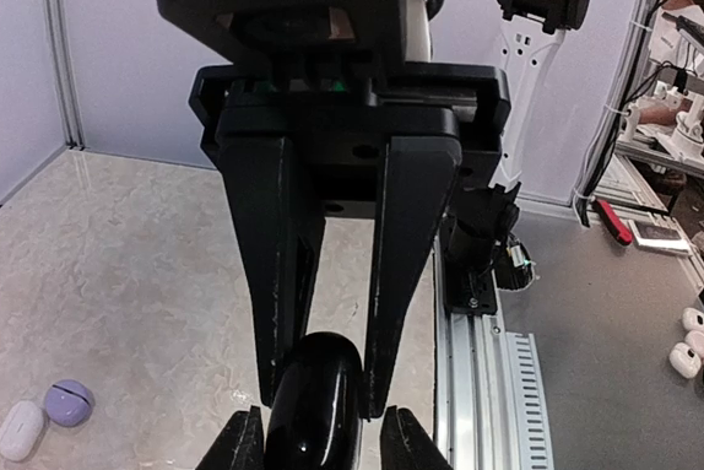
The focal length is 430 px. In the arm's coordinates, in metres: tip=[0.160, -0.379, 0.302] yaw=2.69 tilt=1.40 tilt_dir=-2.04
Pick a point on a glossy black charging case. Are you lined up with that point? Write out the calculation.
Glossy black charging case: at (313, 427)
Where the gripper would land if it went straight down: (321, 427)
Offset right in the picture: about -0.002 m
Offset up in the picture: about -0.003 m
Picture right, in the arm's axes = (cos(yaw), sin(yaw)) = (cos(2.69), sin(2.69)) = (-0.900, 0.436)
Picture up, in the arm's axes = (-sin(yaw), cos(yaw)) = (-0.436, -0.900)
Move = offset right * picture right + offset up * picture up = -0.002 * (-0.900, 0.436) + (-0.003) * (-0.436, -0.900) = (0.003, 0.002) m
Goal = tip + move = (0.160, -0.379) + (0.003, 0.002) = (0.163, -0.377) m
Distance to move = sqrt(0.003^2 + 0.002^2) = 0.004 m
Lined up (within 0.02 m)? 0.004 < 0.02, so yes
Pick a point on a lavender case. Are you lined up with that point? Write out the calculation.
Lavender case: at (69, 403)
Where the gripper would land if it went straight down: (321, 427)
Offset right in the picture: about -0.225 m
Offset up in the picture: about 0.130 m
Picture right, in the arm's axes = (cos(yaw), sin(yaw)) = (cos(2.69), sin(2.69)) = (-0.900, 0.436)
Picture up, in the arm's axes = (-sin(yaw), cos(yaw)) = (-0.436, -0.900)
Move = offset right * picture right + offset up * picture up = -0.225 * (-0.900, 0.436) + 0.130 * (-0.436, -0.900) = (0.146, -0.215) m
Goal = tip + move = (0.160, -0.379) + (0.146, -0.215) = (0.306, -0.594) m
Distance to move = sqrt(0.146^2 + (-0.215)^2) = 0.260 m
Lined up (within 0.02 m)? 0.260 >= 0.02, so no
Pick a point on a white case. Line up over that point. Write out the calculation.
White case: at (21, 431)
Where the gripper would land if it went straight down: (321, 427)
Offset right in the picture: about -0.267 m
Offset up in the picture: about 0.086 m
Picture right, in the arm's axes = (cos(yaw), sin(yaw)) = (cos(2.69), sin(2.69)) = (-0.900, 0.436)
Picture up, in the arm's axes = (-sin(yaw), cos(yaw)) = (-0.436, -0.900)
Move = offset right * picture right + offset up * picture up = -0.267 * (-0.900, 0.436) + 0.086 * (-0.436, -0.900) = (0.203, -0.194) m
Goal = tip + move = (0.160, -0.379) + (0.203, -0.194) = (0.363, -0.573) m
Distance to move = sqrt(0.203^2 + (-0.194)^2) = 0.281 m
Lined up already (within 0.02 m)? 0.281 >= 0.02, so no
